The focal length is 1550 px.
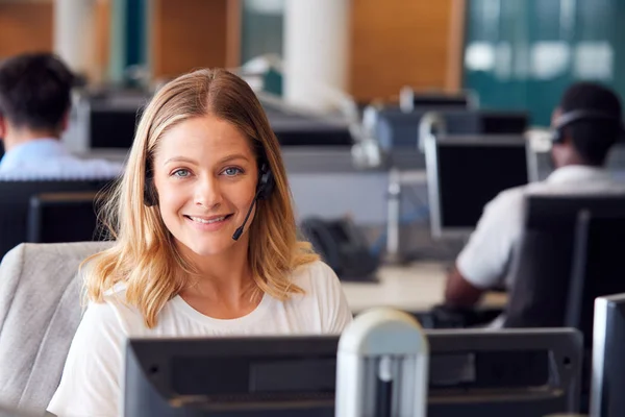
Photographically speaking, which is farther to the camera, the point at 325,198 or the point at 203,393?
the point at 325,198

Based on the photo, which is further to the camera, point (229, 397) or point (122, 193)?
point (122, 193)

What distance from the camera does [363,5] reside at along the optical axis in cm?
1520

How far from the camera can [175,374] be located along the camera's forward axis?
121 centimetres

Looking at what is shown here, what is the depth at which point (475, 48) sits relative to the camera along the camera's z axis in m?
14.3

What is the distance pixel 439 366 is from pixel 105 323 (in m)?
0.76

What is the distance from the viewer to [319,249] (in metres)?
4.78

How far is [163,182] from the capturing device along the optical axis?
2001 millimetres

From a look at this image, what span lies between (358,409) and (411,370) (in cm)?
5

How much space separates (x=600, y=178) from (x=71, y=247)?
6.49ft

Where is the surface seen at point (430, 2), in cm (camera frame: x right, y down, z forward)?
(115, -199, 1500)

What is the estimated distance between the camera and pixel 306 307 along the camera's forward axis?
7.11 feet

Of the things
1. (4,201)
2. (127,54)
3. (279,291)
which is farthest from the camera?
(127,54)

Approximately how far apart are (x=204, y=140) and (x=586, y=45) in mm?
10741

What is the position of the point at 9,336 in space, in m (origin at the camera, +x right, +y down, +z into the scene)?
(-0.46, 0.19, 2.35)

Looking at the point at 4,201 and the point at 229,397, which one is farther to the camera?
the point at 4,201

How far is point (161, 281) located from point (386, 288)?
2927 mm

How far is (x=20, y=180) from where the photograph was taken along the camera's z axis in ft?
10.7

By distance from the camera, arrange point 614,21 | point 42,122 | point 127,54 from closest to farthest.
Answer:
point 42,122
point 614,21
point 127,54

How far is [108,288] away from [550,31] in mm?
11155

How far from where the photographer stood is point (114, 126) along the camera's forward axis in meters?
6.29

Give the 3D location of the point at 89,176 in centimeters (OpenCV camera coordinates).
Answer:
(-50, -7, 348)

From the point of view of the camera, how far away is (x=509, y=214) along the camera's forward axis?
4096 millimetres
